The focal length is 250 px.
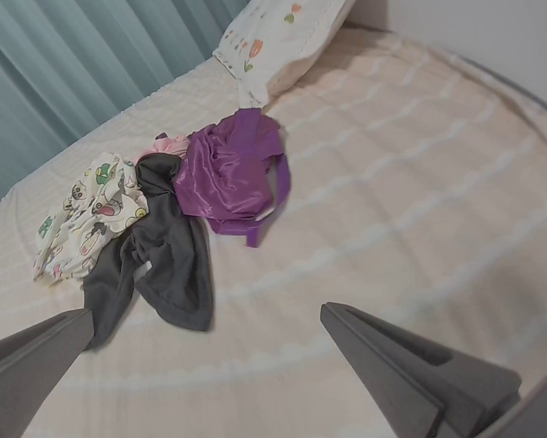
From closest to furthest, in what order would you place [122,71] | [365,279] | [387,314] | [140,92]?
1. [387,314]
2. [365,279]
3. [122,71]
4. [140,92]

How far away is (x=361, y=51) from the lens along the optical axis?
0.480m

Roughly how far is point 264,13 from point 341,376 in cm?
73.0

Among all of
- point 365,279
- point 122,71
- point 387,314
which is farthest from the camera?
point 122,71

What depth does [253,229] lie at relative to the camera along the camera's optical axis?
0.954ft

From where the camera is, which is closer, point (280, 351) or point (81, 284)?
point (280, 351)

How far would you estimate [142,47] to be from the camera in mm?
1036

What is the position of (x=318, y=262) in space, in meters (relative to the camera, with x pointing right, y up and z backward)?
(0.046, -0.043, -0.259)

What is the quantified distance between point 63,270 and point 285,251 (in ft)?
1.104

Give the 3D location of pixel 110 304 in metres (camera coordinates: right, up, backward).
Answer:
(-0.207, -0.121, -0.278)

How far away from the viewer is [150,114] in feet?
2.413

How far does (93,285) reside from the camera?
307mm

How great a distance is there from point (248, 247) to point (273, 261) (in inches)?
1.45

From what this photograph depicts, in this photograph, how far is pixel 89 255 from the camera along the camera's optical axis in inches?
12.06

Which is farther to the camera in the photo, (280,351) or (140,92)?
(140,92)

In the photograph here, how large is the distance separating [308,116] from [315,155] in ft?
0.332

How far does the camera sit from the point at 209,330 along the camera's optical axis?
24.5 cm

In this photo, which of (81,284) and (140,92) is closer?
(81,284)

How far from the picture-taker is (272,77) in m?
0.443

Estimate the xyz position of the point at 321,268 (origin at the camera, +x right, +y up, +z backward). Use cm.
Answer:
(4.8, -4.8, -25.5)

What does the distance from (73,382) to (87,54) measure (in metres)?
1.545

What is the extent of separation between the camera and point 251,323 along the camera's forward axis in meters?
0.240

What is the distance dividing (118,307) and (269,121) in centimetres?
34.5
